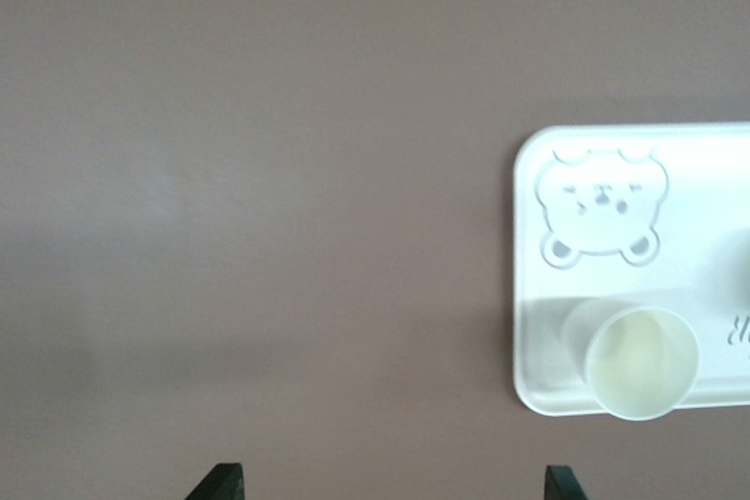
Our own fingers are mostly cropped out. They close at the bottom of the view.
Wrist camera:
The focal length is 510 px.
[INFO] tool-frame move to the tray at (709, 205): Right by 230 mm, up by 115 mm and forward by 240 mm.
